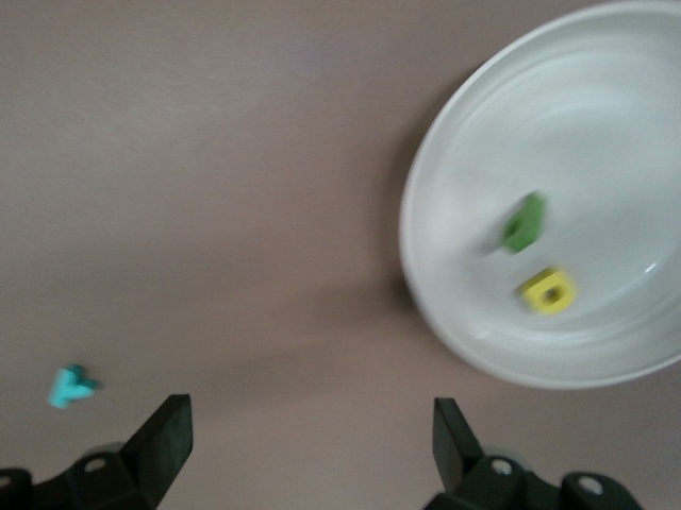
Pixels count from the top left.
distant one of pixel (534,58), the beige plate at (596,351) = beige plate at (596,351)
